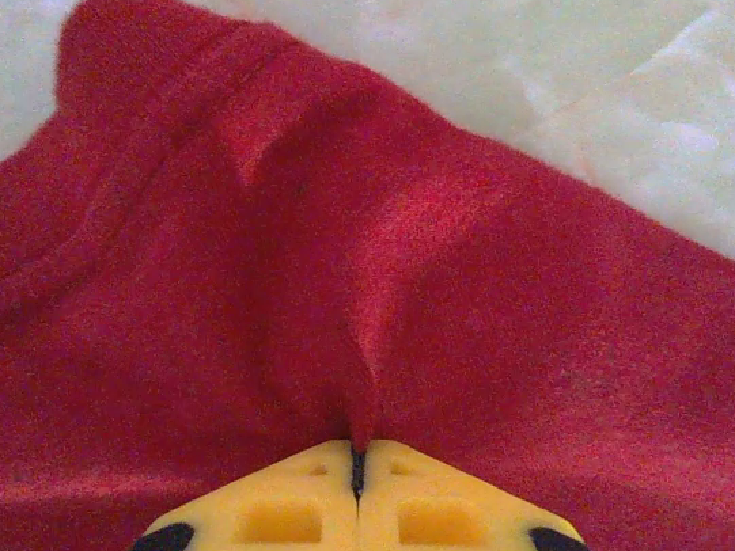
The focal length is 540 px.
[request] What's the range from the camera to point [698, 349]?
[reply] 11.0 cm.
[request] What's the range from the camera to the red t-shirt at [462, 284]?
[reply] 10.1 cm.
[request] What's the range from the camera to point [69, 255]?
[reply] 9.4 cm.
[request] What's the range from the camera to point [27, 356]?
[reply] 9.4 cm.
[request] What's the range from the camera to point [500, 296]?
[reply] 10.3 cm.
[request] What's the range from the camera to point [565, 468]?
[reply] 10.7 cm.
